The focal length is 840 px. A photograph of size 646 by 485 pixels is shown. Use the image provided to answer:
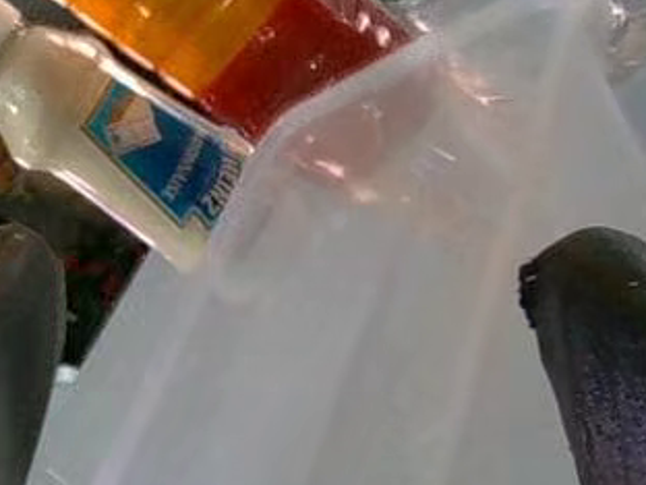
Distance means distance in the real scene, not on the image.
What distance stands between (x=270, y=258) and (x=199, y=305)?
3.5cm

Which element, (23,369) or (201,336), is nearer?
(23,369)

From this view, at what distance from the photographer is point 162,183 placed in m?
0.33

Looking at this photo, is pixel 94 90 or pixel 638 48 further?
pixel 94 90

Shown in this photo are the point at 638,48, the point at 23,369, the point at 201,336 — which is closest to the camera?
the point at 23,369

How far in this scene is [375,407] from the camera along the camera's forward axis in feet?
0.59

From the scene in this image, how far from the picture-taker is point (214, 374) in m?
0.25

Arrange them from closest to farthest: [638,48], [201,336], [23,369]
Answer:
[23,369] → [638,48] → [201,336]

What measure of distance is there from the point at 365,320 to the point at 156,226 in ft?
0.49

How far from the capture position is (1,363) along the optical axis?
2.96 inches

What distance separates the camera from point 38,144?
0.31 meters

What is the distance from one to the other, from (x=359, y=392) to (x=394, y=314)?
20 millimetres

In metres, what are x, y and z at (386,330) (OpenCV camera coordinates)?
(0.014, 0.020, 0.193)

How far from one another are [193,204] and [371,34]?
104 mm

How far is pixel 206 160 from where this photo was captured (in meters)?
0.34

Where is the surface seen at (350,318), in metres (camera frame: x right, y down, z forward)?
(0.006, 0.019, 0.208)

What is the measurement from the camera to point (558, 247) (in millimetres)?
97

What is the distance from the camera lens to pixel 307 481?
0.610 ft

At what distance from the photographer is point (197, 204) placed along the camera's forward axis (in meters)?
0.33

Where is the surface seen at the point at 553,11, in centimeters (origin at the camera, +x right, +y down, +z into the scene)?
(4.9, -4.9, 18.1)

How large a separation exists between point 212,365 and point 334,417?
0.07 m
